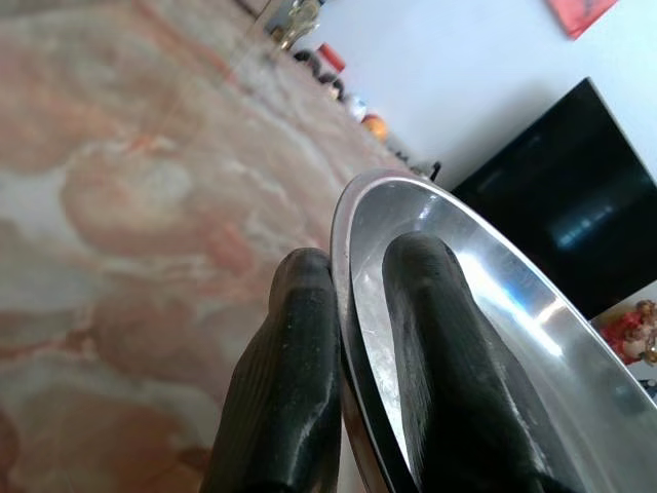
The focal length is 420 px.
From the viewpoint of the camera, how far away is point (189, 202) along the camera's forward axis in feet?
0.778

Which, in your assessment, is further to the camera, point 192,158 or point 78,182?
point 192,158

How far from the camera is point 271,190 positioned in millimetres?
329

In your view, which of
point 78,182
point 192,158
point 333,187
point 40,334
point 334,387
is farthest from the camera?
point 333,187

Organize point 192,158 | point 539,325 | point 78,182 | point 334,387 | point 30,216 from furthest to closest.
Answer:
point 192,158 → point 539,325 → point 78,182 → point 30,216 → point 334,387

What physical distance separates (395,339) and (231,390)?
33 mm

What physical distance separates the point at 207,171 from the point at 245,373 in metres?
0.231

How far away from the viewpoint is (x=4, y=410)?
11.6 centimetres

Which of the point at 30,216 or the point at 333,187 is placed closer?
the point at 30,216

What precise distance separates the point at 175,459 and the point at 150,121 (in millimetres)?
204

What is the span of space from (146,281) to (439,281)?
143 millimetres

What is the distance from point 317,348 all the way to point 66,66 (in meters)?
0.257

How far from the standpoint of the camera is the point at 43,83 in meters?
0.213

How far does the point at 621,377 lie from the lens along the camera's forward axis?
8.02 inches

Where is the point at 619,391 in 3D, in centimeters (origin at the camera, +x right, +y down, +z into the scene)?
(13.9, 7.1, 20.2)

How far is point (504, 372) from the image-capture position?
0.062 metres

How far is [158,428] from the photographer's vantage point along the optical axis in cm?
14.5

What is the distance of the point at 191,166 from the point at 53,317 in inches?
5.63

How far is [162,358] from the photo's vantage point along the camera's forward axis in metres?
0.162

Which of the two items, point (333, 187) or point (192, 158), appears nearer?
point (192, 158)

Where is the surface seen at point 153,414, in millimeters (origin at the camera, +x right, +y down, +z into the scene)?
(-64, 60, 146)

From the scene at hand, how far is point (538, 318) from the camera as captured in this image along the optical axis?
8.69 inches

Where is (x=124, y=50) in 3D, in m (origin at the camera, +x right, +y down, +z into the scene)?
(-0.153, -0.142, 0.303)
